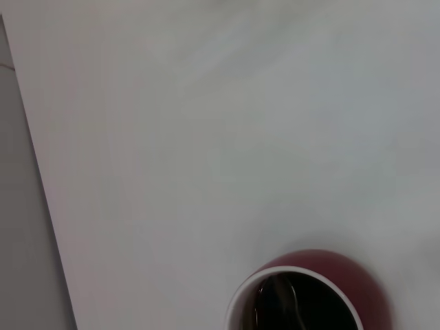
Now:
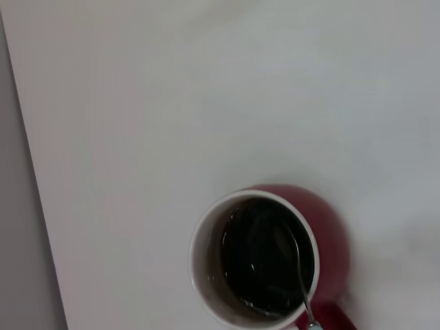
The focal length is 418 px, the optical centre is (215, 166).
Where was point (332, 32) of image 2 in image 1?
[353, 92]
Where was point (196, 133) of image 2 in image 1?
[219, 193]
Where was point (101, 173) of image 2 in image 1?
[123, 235]
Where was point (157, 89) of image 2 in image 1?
[177, 150]
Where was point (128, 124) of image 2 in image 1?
[149, 185]
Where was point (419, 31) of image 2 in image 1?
out of view
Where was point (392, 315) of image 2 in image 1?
out of view
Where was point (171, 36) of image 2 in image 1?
[189, 97]
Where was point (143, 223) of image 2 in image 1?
[168, 288]
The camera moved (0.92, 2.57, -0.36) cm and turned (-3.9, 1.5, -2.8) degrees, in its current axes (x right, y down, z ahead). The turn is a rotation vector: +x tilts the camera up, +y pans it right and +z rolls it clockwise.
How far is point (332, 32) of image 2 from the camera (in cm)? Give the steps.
Same point in image 1: (353, 92)
Lens distortion: small
Corrected for the turn = (353, 92) rotated by (3.9, -1.5, 2.8) degrees = (347, 70)
Shift in y = 70 − 32 = 38 px
Pixels from centre = 70 − 166 = -96 px
Depth = (focal length × move down − pixels from centre × move ahead) ÷ shift = (418 × 2.57 − (-96) × (-0.36)) ÷ 38 = (1074.26 − 34.56) ÷ 38 = 1039.7 ÷ 38 = 27.4 cm
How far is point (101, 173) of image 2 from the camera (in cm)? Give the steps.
Same point in image 1: (123, 235)
Lens distortion: small
Corrected for the turn = (123, 235) rotated by (3.9, -1.5, 2.8) degrees = (110, 202)
Shift in y = 202 − 173 = 29 px
Pixels from centre = 202 − 166 = 36 px
Depth = (focal length × move down − pixels from centre × move ahead) ÷ shift = (418 × 2.57 − 36 × (-0.36)) ÷ 29 = (1074.26 − (-12.96)) ÷ 29 = 1087.22 ÷ 29 = 37.5 cm
